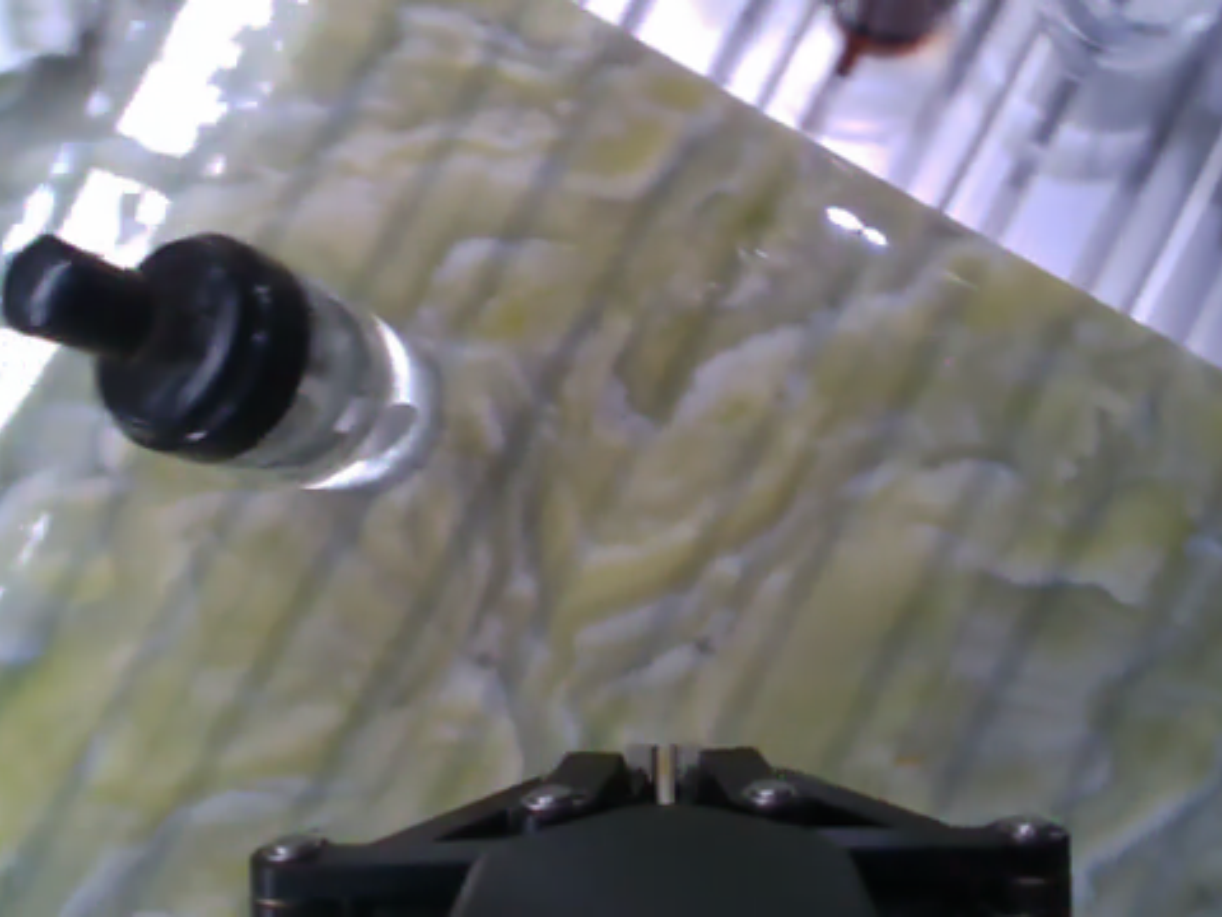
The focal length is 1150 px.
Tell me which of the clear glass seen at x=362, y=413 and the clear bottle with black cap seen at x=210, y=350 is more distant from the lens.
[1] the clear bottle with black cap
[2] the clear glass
[2]
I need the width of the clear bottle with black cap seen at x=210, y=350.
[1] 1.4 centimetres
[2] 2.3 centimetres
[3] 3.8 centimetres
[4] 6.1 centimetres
[4]
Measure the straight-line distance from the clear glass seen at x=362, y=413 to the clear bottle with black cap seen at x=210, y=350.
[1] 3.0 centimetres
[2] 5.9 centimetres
[2]
